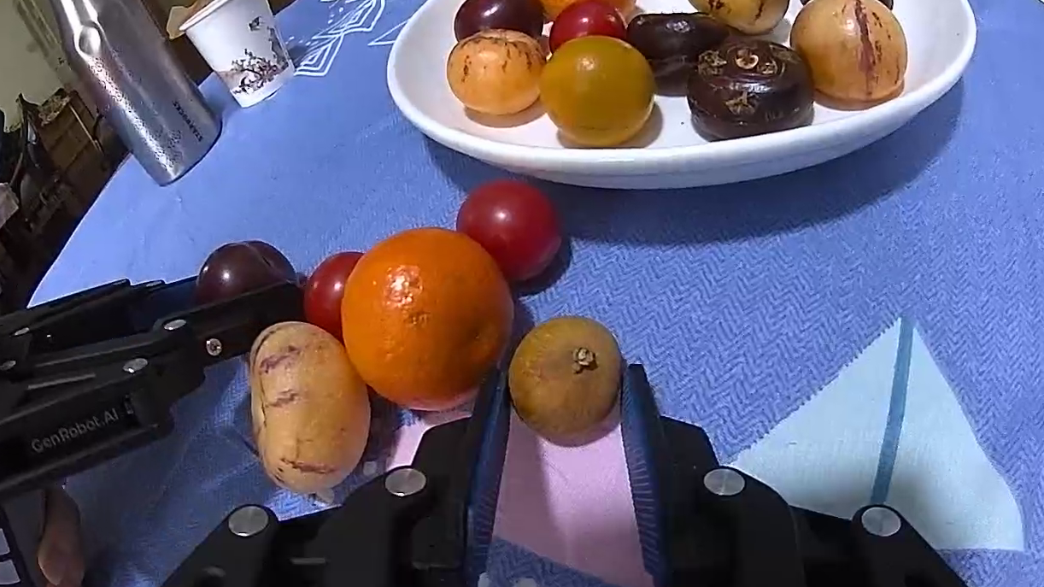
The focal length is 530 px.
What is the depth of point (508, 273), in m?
0.147
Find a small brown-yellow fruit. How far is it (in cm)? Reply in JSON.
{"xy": [564, 378], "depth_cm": 11.2}
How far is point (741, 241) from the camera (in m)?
0.151
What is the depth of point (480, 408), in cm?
10.2
